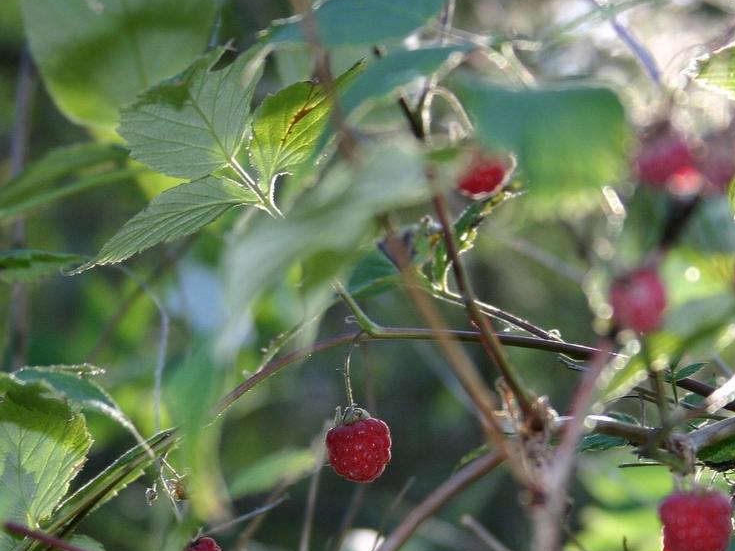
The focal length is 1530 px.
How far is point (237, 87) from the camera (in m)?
0.351
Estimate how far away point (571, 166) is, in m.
0.271
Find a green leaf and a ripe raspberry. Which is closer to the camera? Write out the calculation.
Green leaf: at (174, 217), depth ≈ 36.7 cm
Ripe raspberry: at (694, 528), depth ≈ 31.8 cm
Comparison: 31.8 < 36.7
Closer: ripe raspberry
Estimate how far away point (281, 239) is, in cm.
26.1
